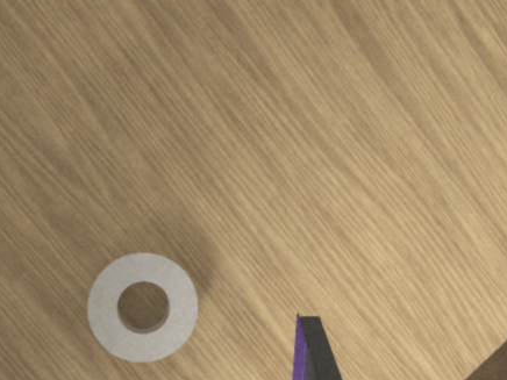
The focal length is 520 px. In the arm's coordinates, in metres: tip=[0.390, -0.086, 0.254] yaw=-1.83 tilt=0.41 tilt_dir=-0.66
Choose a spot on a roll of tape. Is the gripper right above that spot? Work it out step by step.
Roll of tape: at (149, 337)
Where the gripper would land: (132, 291)
Error right in the image ≈ 0.010 m
Error up in the image ≈ -0.026 m
Image right, in the arm's axes = (cos(yaw), sin(yaw)) = (cos(-1.83), sin(-1.83)) = (-0.256, -0.967)
Image up, in the arm's axes = (-sin(yaw), cos(yaw)) = (0.967, -0.256)
Move = error right · image right + error up · image up = 0.010 · (-0.256, -0.967) + (-0.026) · (0.967, -0.256) = (-0.028, -0.003) m
Target = tip + move = (0.390, -0.086) + (-0.028, -0.003) = (0.362, -0.089) m
Length of the move = √((-0.028)² + (-0.003)²) = 0.028 m
Lined up (within 0.02 m)? 0.028 ≥ 0.02, so no
